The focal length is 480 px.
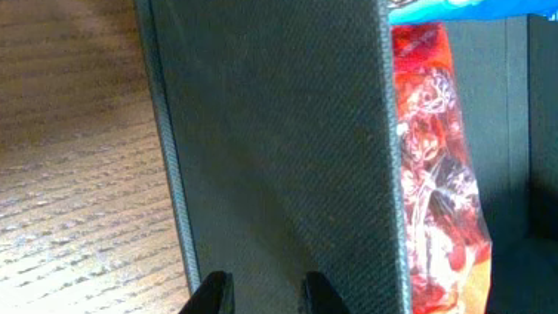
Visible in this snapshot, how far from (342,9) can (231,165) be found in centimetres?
4.9

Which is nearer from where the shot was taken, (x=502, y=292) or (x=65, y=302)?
(x=65, y=302)

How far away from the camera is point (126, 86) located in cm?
12.8

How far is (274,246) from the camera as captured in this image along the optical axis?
100mm

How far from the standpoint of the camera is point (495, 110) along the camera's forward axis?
0.776 ft

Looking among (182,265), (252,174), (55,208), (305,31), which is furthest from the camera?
(182,265)

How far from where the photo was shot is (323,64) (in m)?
0.074

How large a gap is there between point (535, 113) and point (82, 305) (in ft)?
0.759

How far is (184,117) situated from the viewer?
123mm

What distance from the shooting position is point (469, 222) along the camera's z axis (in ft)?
0.505

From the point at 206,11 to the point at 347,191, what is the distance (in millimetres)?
48

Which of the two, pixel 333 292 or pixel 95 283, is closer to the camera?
pixel 333 292

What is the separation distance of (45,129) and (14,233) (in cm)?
2.7

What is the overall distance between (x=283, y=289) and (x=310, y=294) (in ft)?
0.061

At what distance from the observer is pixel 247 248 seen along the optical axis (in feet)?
0.360

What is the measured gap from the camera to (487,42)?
0.223 meters

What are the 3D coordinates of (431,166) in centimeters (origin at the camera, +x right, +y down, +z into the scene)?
(4.5, 0.3, 14.5)

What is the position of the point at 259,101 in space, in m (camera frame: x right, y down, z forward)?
(-0.004, -0.011, 0.090)

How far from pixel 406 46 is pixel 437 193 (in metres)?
0.045

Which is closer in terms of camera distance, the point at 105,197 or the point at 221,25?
the point at 221,25

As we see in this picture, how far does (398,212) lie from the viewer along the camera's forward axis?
0.238 feet

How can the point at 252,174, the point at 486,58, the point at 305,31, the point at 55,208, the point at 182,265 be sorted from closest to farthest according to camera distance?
1. the point at 305,31
2. the point at 252,174
3. the point at 55,208
4. the point at 182,265
5. the point at 486,58

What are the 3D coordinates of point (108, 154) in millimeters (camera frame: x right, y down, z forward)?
(-46, -1, 129)
